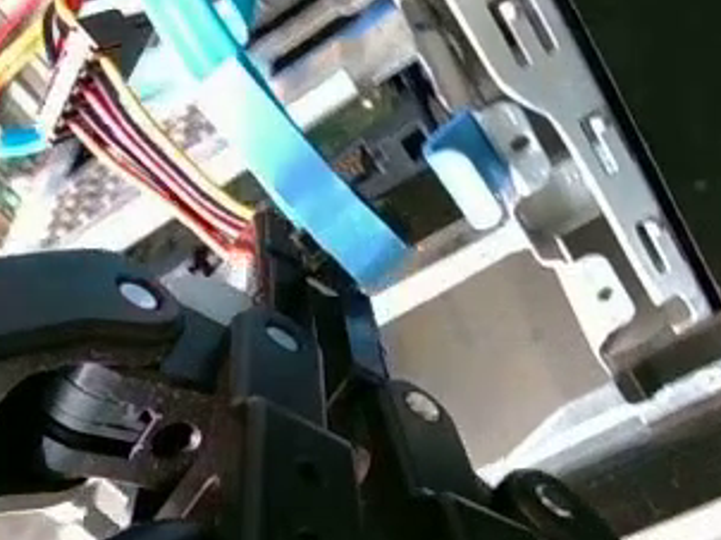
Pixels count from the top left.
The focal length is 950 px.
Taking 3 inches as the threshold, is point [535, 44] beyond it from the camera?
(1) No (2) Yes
(2)

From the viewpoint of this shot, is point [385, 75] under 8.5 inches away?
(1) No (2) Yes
(2)

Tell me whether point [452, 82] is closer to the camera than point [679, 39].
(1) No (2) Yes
(1)

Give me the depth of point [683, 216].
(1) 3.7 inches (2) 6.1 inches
(2)

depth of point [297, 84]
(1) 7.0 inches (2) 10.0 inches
(1)

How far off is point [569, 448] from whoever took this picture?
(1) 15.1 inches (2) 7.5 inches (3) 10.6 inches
(2)

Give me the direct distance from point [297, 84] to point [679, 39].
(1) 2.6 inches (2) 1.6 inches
(1)

